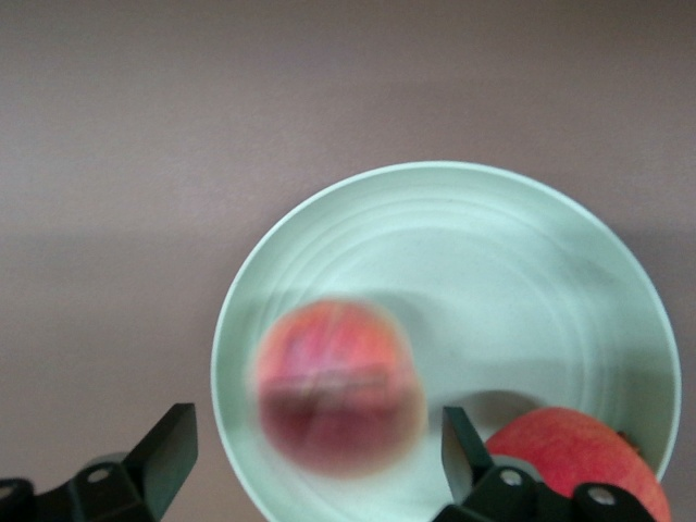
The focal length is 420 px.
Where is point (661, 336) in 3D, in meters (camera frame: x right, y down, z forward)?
(0.143, 0.034, 0.192)

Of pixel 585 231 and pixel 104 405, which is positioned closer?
pixel 585 231

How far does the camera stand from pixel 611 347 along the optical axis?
21.0 centimetres

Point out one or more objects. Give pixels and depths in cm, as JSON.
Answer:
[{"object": "apple", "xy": [576, 456], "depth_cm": 17.2}]

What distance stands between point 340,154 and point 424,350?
0.116m

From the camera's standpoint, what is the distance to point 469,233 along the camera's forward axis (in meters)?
0.217

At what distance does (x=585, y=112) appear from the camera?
0.207 metres

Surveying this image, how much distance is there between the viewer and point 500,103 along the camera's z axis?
0.697 feet

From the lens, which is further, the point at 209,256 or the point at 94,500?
the point at 209,256

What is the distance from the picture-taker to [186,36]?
23.2 cm

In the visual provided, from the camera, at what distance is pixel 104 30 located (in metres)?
0.239

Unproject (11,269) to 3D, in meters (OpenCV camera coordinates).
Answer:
(-0.217, 0.004, 0.266)

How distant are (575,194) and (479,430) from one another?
135 millimetres

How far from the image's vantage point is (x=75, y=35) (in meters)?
0.242

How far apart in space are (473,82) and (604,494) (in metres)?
0.187

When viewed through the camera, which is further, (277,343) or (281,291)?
(281,291)

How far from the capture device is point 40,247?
10.28 inches

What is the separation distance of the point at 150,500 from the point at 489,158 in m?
0.202
